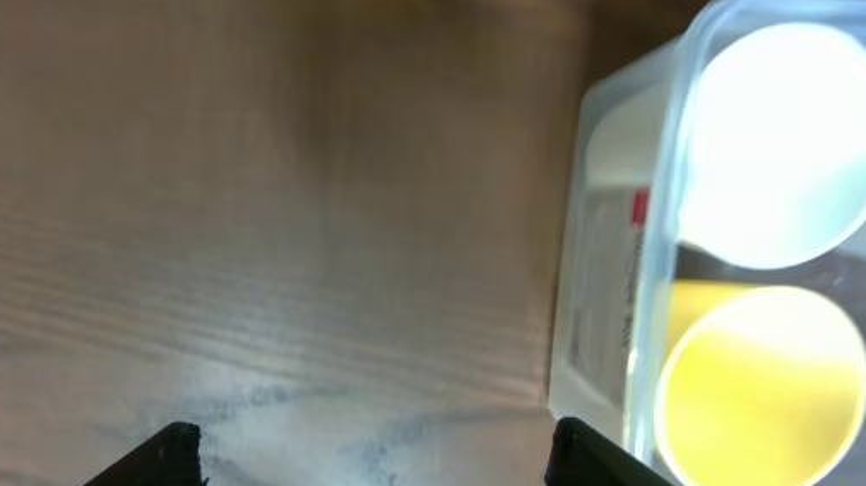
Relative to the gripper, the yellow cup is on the right.
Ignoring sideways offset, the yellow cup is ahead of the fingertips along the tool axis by 10.3 cm.
